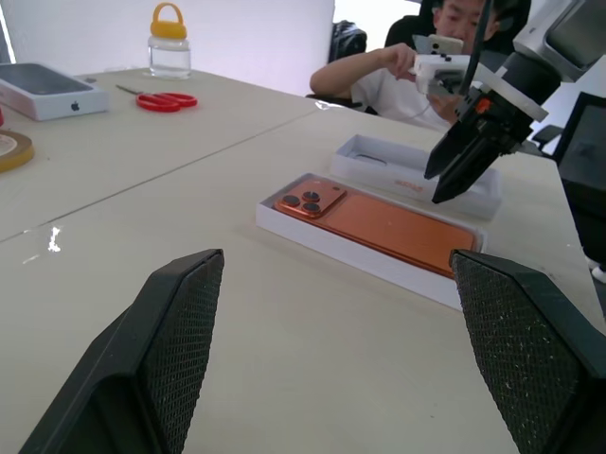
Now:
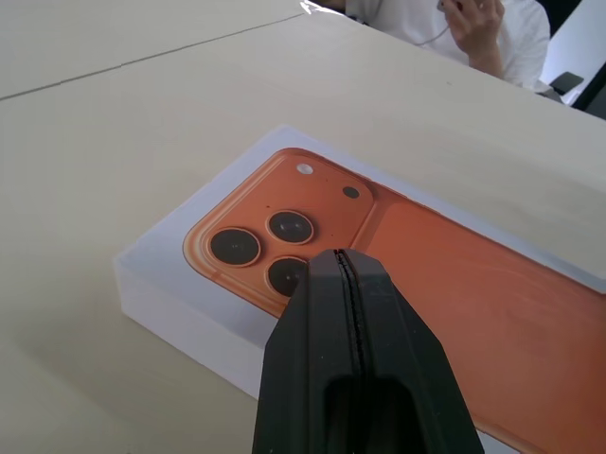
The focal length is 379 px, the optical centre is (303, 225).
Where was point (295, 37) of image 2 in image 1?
[318, 128]
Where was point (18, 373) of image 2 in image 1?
[232, 242]
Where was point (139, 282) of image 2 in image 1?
[269, 211]
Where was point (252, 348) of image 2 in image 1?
[308, 226]
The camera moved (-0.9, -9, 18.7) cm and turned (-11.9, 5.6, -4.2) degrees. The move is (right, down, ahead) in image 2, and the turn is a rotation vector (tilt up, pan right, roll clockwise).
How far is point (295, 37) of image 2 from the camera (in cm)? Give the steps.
In image 1: (318, 128)
Lens distortion: small
With the camera's turn undone = (318, 128) rotated by (11.9, -5.6, 4.2) degrees = (291, 38)
Parallax in x = 291 - 295 = -4 px, too small to triangulate
Estimated depth ≈ 35.6 cm
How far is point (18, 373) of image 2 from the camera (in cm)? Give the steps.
In image 1: (232, 242)
Lens distortion: small
With the camera's turn undone = (232, 242) rotated by (11.9, -5.6, 4.2) degrees = (193, 155)
Parallax in y = 155 - 373 = -218 px
Pixels from centre = 155 - 225 = -70 px
Depth = (focal length · move down - pixels from centre · move ahead) / parallax = (379 · (-9) - (-70) · 18.7) / (-218) = (-3411 - (-1309)) / (-218) = -2102 / (-218) = 9.6 cm
